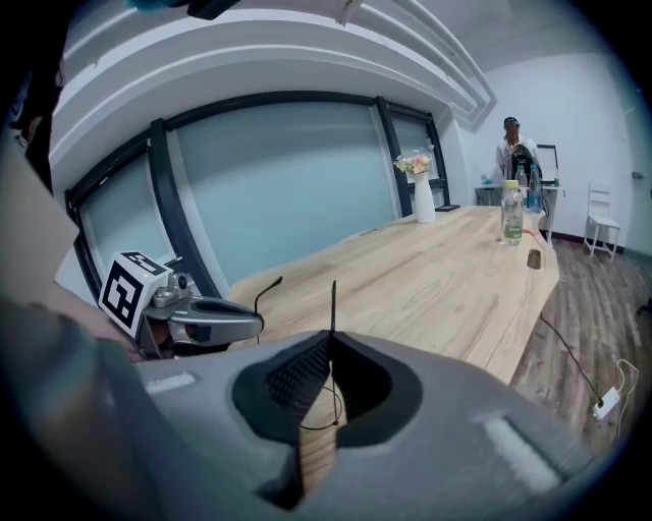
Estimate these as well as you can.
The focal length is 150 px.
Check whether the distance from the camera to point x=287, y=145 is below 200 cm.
yes
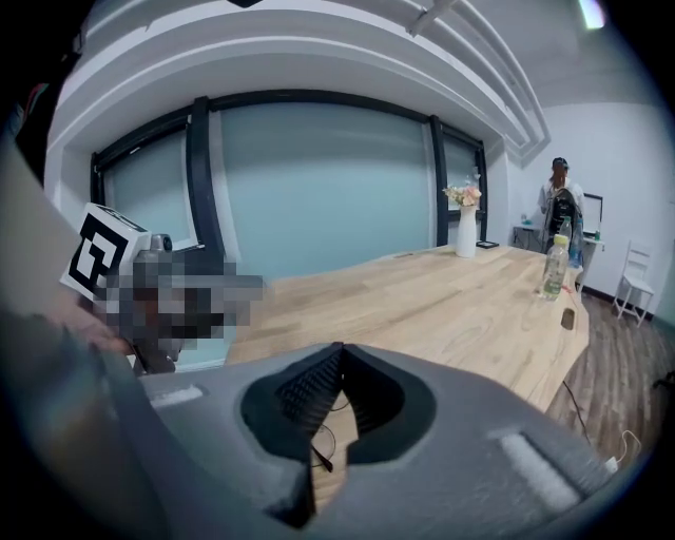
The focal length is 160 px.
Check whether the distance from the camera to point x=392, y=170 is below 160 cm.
yes
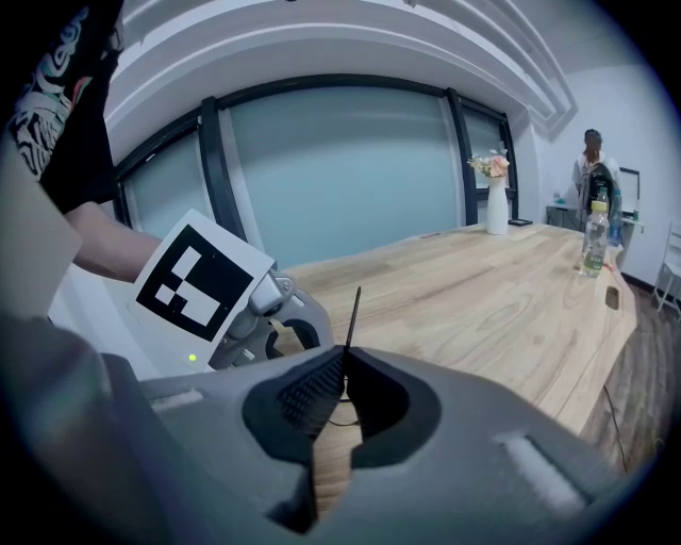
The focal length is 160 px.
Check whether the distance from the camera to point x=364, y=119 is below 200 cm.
yes
